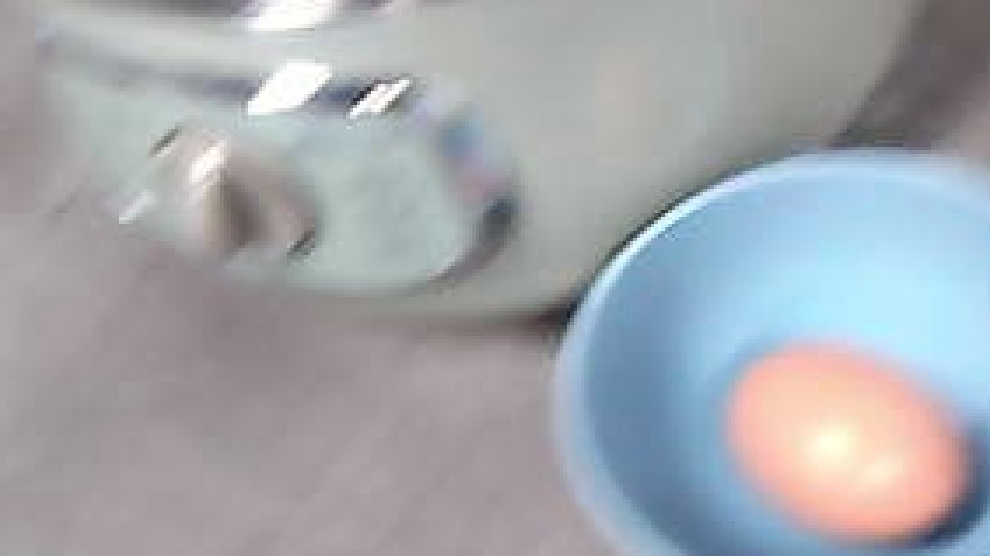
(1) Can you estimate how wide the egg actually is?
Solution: About 1.6 in
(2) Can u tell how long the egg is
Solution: About 2.3 in
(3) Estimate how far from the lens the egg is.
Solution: About 14.1 in
